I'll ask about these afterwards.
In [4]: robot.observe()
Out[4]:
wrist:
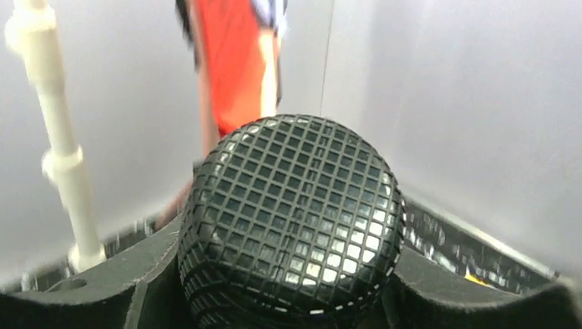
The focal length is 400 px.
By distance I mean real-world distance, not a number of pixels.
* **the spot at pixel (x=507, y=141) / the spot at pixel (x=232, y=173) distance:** 844 mm
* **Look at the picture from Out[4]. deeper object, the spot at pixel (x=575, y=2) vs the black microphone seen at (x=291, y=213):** The spot at pixel (x=575, y=2)
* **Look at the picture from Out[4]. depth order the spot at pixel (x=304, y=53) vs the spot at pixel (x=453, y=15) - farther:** The spot at pixel (x=304, y=53)
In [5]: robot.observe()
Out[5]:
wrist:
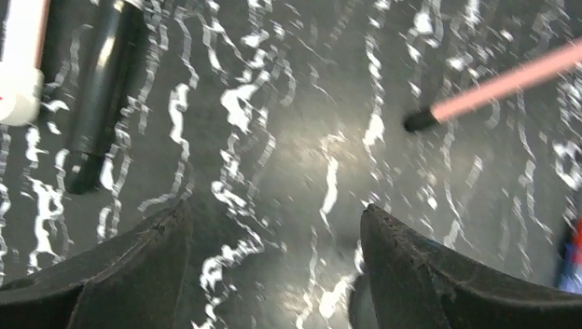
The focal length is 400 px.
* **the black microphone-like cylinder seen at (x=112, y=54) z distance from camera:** 332 mm
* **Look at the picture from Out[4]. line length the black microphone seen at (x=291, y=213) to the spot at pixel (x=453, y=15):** 836 mm
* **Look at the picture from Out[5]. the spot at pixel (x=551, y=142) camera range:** 376 mm
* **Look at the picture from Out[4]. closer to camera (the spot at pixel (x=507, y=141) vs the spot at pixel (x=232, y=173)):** The spot at pixel (x=232, y=173)
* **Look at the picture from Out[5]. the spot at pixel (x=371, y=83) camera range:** 369 mm
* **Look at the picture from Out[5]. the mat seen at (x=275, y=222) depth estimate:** 359 mm
